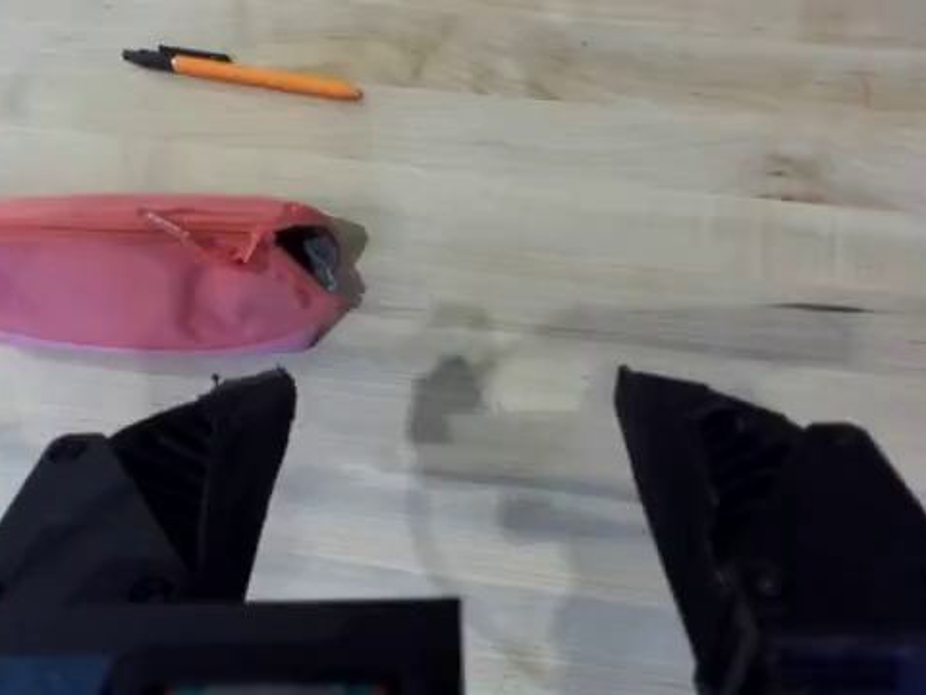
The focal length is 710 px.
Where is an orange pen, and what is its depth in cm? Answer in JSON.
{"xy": [186, 60], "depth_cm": 41.9}
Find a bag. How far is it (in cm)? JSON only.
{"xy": [97, 271], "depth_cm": 34.8}
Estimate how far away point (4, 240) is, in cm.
34.0
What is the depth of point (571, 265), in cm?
40.7
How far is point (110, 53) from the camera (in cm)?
43.3
